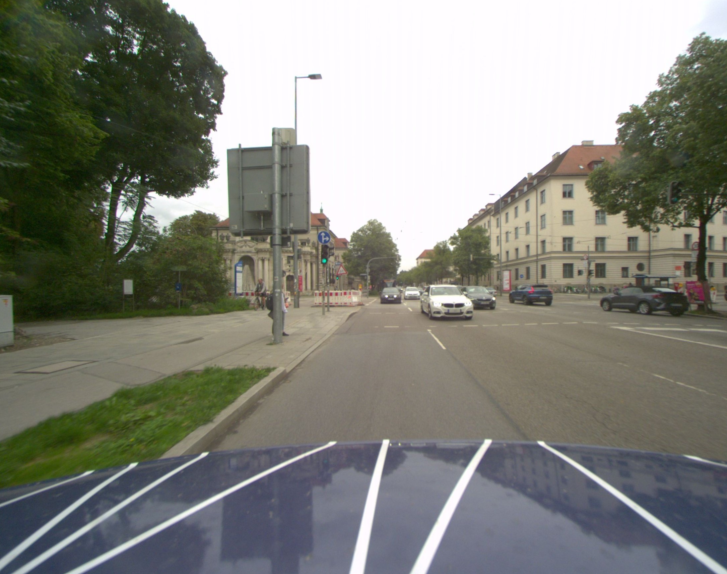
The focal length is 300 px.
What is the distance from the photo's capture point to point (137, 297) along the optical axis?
16.9 m

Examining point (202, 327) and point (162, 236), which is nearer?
point (202, 327)

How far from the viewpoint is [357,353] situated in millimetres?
7368

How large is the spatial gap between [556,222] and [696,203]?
115 ft

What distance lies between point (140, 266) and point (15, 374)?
11134 millimetres

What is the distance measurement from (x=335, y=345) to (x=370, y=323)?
3.99 m

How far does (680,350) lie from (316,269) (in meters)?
51.3

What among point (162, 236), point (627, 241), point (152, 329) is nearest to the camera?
point (152, 329)

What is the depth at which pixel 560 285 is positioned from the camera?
44.3 meters

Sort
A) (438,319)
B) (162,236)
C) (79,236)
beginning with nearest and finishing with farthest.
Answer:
(438,319) → (162,236) → (79,236)

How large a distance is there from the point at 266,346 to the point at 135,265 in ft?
39.6

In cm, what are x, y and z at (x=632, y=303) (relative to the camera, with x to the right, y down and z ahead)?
(1435, 89, 1492)

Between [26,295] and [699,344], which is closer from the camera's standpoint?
[699,344]

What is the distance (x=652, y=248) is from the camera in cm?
4283

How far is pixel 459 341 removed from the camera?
323 inches

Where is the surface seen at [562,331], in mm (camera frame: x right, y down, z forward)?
(6319, 1398, 9029)

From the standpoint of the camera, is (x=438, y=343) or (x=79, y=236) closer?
(x=438, y=343)

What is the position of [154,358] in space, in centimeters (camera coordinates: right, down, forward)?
(-458, 159, 706)

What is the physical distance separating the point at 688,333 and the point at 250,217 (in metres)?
13.3

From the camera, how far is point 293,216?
7.99 m

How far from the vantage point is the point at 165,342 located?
885 centimetres

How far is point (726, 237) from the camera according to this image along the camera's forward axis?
1720 inches

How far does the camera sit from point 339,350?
7.71 meters
